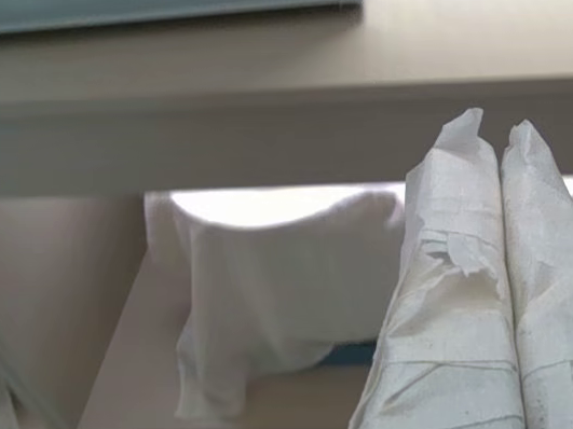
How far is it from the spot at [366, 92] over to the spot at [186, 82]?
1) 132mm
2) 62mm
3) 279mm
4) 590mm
1) 132mm

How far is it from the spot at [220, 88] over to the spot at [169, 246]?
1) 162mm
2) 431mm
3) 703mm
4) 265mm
2) 431mm

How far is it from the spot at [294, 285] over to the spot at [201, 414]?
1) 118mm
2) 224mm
2) 224mm

